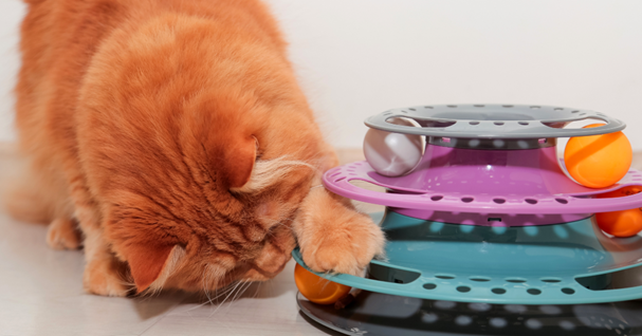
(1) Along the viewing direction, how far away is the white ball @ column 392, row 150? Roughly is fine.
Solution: 49 cm.
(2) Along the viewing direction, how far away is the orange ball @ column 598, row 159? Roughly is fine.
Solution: 45 cm.
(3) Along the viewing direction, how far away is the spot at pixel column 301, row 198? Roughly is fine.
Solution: 49 cm.
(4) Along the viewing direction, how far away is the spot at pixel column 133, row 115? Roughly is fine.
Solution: 46 cm.
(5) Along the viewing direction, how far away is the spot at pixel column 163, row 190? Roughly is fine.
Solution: 46 cm.
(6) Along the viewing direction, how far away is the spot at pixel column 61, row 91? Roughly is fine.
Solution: 55 cm.
